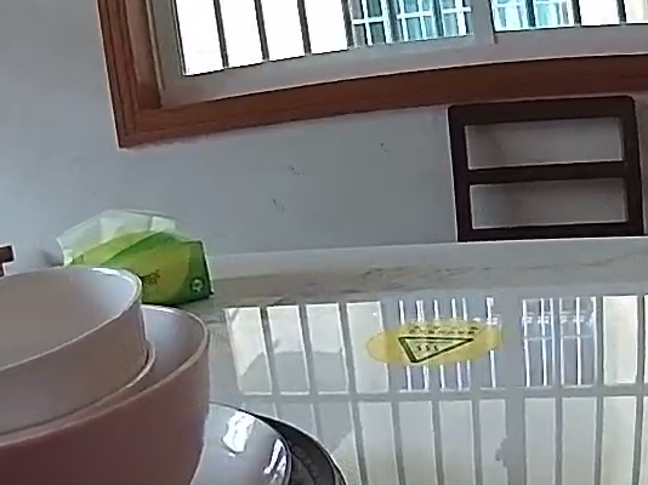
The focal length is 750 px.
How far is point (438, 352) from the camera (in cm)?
51.3
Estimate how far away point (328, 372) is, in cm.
50.9
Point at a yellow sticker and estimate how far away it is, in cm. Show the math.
Pixel: (437, 342)
Edges: (366, 351), (502, 335)
Span in pixels = √((502 - 366)² + (351 - 335)²) = 137 px
Physical span ≈ 10.0 cm
Distance = focal length × physical span / span in pixels = 750 × 10.0 / 137 = 54.7 cm
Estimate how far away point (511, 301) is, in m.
0.595
